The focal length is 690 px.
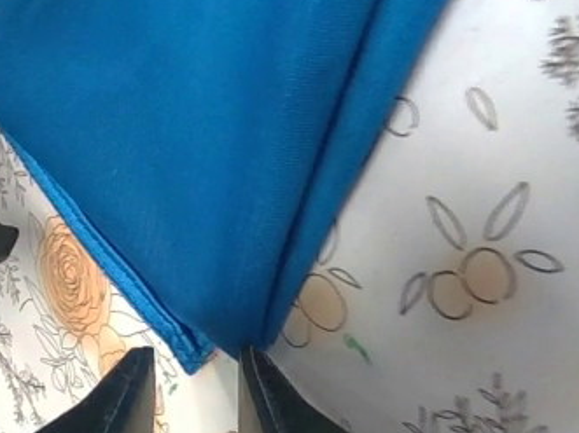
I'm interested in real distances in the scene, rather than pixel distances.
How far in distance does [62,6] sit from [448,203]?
0.374 feet

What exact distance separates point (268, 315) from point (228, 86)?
49 millimetres

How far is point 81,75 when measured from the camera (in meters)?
0.172

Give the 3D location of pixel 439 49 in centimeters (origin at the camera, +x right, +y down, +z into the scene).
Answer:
(2.4, -2.7, 12.0)

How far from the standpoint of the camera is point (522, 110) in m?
0.113

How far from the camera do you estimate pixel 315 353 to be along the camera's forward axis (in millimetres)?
147

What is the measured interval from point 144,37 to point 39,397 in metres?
0.145

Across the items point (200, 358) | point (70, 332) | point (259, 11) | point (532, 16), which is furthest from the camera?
point (70, 332)

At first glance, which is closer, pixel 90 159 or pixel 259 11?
pixel 259 11

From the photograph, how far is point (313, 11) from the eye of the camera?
12.2cm

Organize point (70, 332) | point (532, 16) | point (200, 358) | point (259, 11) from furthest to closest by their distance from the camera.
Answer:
point (70, 332) > point (200, 358) > point (259, 11) > point (532, 16)

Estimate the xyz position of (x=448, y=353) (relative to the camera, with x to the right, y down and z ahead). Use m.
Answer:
(0.028, 0.025, 0.127)

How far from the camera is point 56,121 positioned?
178mm

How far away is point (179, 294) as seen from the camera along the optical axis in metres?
0.156

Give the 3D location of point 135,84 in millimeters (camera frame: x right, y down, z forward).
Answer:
(-36, -31, 159)

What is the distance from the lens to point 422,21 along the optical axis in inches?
4.60

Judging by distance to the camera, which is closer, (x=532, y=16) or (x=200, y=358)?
(x=532, y=16)

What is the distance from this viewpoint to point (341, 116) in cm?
12.7

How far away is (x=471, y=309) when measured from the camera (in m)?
0.123

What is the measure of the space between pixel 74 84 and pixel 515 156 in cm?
11.1

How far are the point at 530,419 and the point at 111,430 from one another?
0.231 feet

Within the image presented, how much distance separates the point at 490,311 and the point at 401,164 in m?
0.030
